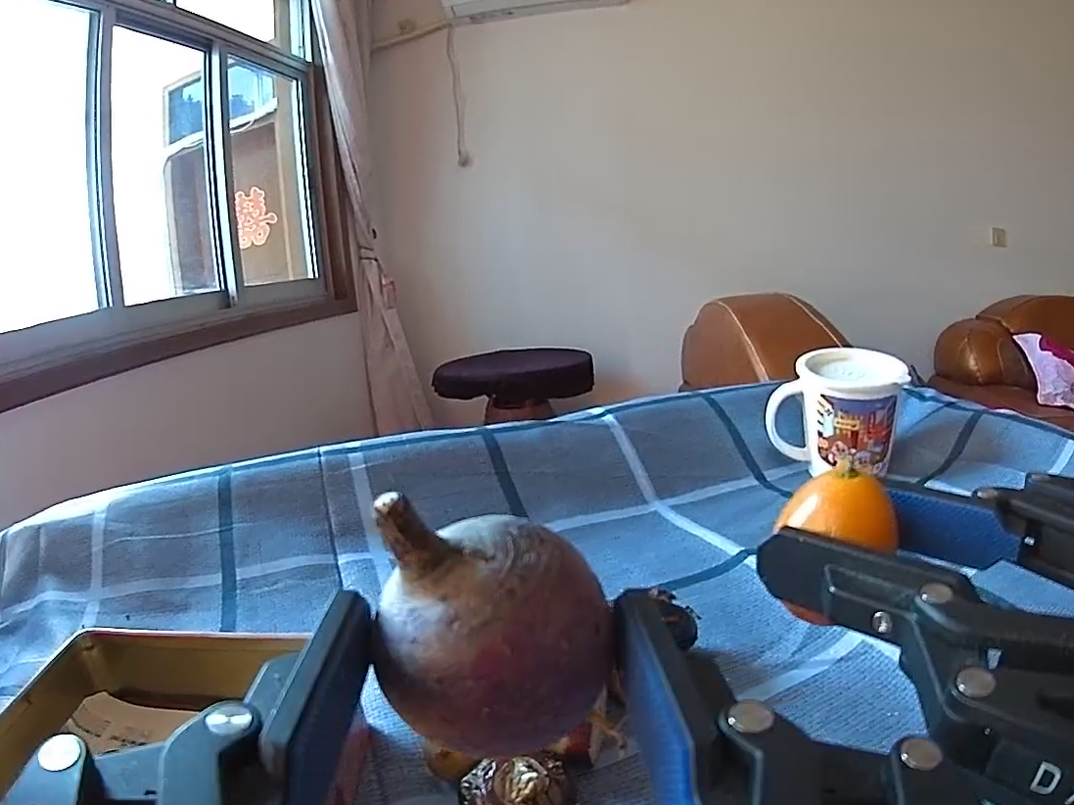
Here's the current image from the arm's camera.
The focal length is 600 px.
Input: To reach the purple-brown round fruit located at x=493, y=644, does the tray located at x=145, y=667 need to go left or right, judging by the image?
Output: right
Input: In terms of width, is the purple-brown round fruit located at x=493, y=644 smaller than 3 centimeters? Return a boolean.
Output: False
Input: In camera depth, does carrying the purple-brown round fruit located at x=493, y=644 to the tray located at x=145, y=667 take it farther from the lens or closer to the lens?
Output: farther
